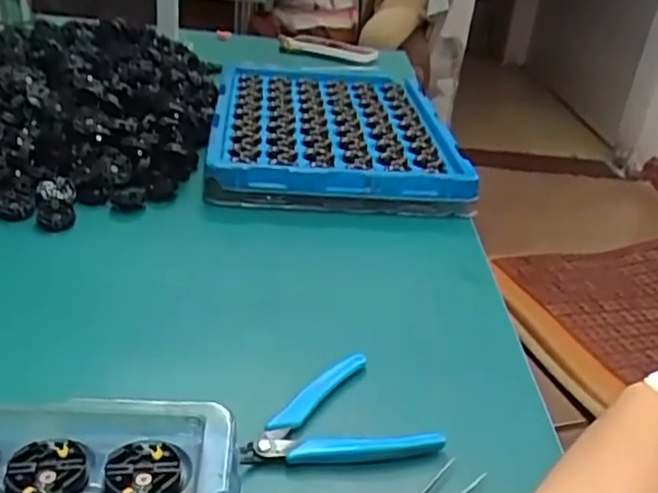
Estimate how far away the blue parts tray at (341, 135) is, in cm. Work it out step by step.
Edges: (205, 159), (477, 173)
Real size ≈ 32.7 cm
Size in the image = √((477 − 205)² + (173 − 159)²) = 272 px
Focal length ≈ 680 px
Depth = focal length × real size ÷ size in the image = 680 × 32.7 ÷ 272 = 81.8 cm
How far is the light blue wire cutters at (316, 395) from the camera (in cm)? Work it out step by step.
Edges: (239, 451), (445, 438)
Real size ≈ 12.0 cm
Size in the image = √((445 − 239)² + (451 − 438)²) = 206 px
Depth = focal length × real size ÷ size in the image = 680 × 12.0 ÷ 206 = 39.6 cm
